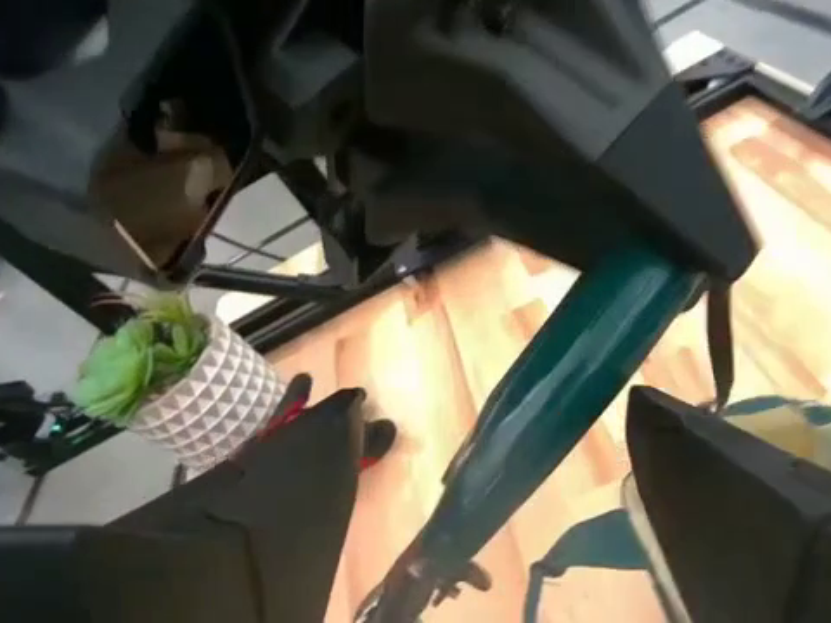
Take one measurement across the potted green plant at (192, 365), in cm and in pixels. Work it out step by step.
Physical size ≈ 12.4 cm
Edges: (144, 437), (222, 323)
Apparent size = √((222 − 144)² + (437 − 323)²) = 138 px
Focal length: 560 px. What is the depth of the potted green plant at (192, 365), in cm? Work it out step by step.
Distance from the camera = focal length × physical size ÷ apparent size = 560 × 12.4 ÷ 138 = 50.3 cm
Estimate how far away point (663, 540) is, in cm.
9.2
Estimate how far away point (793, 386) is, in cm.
37.7
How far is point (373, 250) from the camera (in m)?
0.17
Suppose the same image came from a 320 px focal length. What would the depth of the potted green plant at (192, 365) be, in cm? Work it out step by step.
Distance from the camera = focal length × physical size ÷ apparent size = 320 × 12.4 ÷ 138 = 28.8 cm
